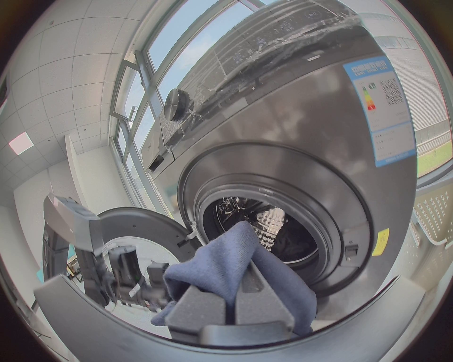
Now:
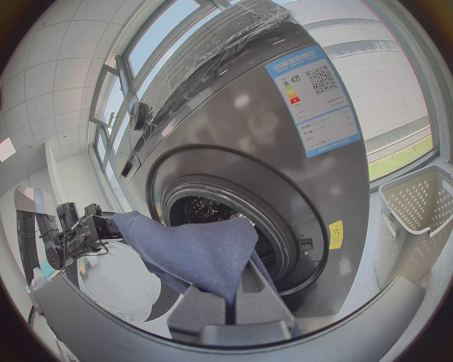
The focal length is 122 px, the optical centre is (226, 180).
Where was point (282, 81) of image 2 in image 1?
[360, 85]
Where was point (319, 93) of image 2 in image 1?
[390, 105]
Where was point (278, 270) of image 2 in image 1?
[317, 273]
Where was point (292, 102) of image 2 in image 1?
[369, 108]
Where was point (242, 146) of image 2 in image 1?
[314, 148]
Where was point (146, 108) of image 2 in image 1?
[187, 96]
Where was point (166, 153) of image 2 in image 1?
[209, 148]
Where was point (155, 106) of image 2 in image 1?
[202, 93]
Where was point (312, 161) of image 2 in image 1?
[378, 171]
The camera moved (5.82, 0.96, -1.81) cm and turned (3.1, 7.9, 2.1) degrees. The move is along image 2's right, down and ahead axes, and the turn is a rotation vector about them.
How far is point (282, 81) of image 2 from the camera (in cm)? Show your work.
Same point in image 1: (360, 85)
Lens distortion: too large to triangulate
Depth by eye: about 9.8 cm
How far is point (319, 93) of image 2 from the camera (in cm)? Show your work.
Same point in image 1: (390, 105)
Lens distortion: too large to triangulate
Depth by eye: about 8.8 cm
